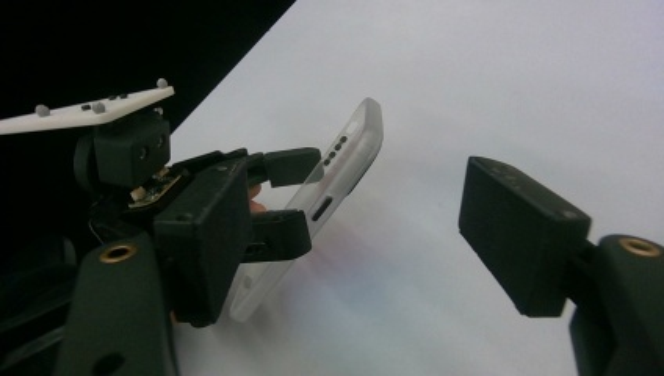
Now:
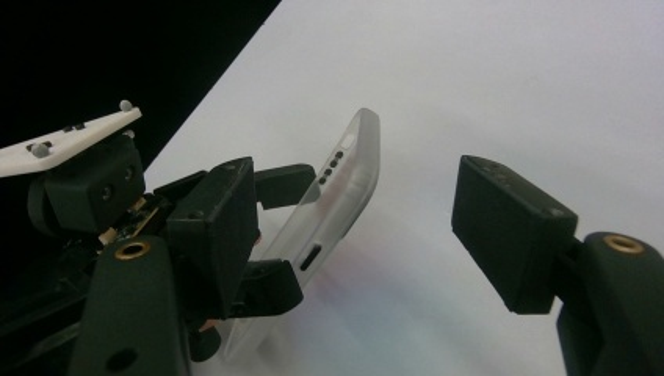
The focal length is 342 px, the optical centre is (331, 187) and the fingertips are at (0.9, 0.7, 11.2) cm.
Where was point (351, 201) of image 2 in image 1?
[354, 167]
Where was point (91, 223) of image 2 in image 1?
[129, 177]
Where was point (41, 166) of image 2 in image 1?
[99, 120]
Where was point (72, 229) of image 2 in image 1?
[110, 183]
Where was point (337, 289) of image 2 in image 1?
[330, 265]
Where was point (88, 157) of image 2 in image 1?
[128, 123]
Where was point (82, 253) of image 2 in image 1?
[112, 207]
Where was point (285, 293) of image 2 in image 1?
[299, 239]
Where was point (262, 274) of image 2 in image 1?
[280, 220]
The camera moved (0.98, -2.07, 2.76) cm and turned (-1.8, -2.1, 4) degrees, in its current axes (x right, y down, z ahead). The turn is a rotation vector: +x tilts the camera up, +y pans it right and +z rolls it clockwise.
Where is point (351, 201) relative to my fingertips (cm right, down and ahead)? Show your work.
In image 1: (354, 167)
Lens distortion: small
Without the rotation = (354, 167) rotated by (1.8, 2.1, -4) degrees = (365, 154)
Shift in y = 154 − 201 = -47 px
Pixels from centre = 154 − 187 = -33 px
Depth = (focal length × move down − pixels from centre × move ahead) ÷ shift = (342 × (-2.07) − (-33) × 2.76) ÷ (-47) = (-707.94 − (-91.08)) ÷ (-47) = -616.86 ÷ (-47) = 13.1 cm
Right of the camera = (x − centre x) × depth ÷ focal length = (351 − 331) × 13.1 ÷ 342 = 0.8 cm
Down from the camera = (y − centre y) × depth ÷ focal length = (201 − 187) × 13.1 ÷ 342 = 0.5 cm
From the fingertips = (right, down, depth) − fingertips = (0.8, 0.5, 13.1) − (0.9, 0.7, 11.2) = (-0.1, -0.2, 1.9) cm
Would the fingertips close on that exact spot? no
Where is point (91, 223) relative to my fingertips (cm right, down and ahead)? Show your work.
In image 1: (129, 177)
Lens distortion: small
Without the rotation = (129, 177) rotated by (1.8, 2.1, -4) degrees = (145, 180)
Shift in x = 145 − 91 = 54 px
Pixels from centre = 145 − 331 = -186 px
Depth = (focal length × move right − pixels from centre × move ahead) ÷ shift = (342 × 0.98 − (-186) × 2.76) ÷ 54 = (335.16 − (-513.36)) ÷ 54 = 848.52 ÷ 54 = 15.7 cm
Right of the camera = (x − centre x) × depth ÷ focal length = (91 − 331) × 15.7 ÷ 342 = -11.0 cm
Down from the camera = (y − centre y) × depth ÷ focal length = (223 − 187) × 15.7 ÷ 342 = 1.7 cm
From the fingertips = (right, down, depth) − fingertips = (-11.0, 1.7, 15.7) − (0.9, 0.7, 11.2) = (-11.9, 1.0, 4.5) cm
Would the fingertips close on that exact spot? no
